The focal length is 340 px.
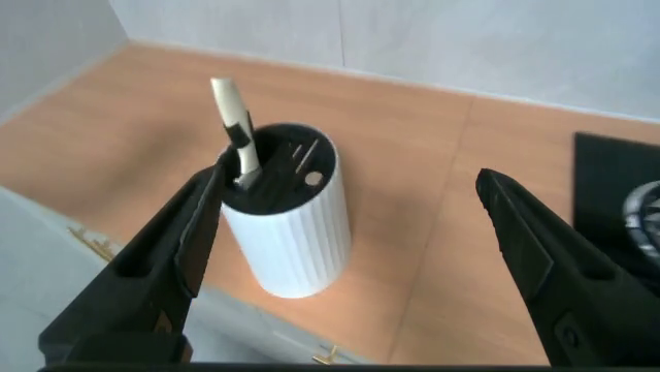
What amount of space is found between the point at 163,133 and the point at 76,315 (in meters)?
0.840

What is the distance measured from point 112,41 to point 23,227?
0.636 metres

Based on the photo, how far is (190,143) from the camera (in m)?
0.775

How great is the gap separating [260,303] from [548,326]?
46.5 cm

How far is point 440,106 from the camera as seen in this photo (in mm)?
750

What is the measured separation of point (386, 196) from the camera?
1.978ft

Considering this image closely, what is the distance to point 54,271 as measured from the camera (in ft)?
3.602

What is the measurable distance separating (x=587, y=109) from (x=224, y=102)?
754 mm

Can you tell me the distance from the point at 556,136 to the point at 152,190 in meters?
0.820

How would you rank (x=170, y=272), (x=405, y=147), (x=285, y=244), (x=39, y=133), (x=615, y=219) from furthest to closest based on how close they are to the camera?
(x=39, y=133) → (x=405, y=147) → (x=615, y=219) → (x=285, y=244) → (x=170, y=272)

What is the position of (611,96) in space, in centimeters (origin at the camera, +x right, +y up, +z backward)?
(56.8, 17.7, -66.5)

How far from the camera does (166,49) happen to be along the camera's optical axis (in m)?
1.099

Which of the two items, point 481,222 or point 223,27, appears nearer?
point 481,222

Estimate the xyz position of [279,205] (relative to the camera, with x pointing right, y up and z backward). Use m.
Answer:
(-0.050, -0.021, -0.353)

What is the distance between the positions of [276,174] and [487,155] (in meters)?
0.453

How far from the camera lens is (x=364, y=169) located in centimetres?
65.2

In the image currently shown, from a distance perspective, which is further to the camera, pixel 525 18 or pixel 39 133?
pixel 39 133

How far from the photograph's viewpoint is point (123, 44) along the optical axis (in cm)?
112.2

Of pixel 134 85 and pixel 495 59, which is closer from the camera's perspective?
pixel 495 59

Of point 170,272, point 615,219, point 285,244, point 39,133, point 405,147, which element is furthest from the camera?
point 39,133

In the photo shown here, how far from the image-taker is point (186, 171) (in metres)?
0.708

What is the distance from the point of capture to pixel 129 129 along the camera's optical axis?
2.758 ft

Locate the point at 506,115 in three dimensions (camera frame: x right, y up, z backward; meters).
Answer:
(0.386, 0.150, -0.718)
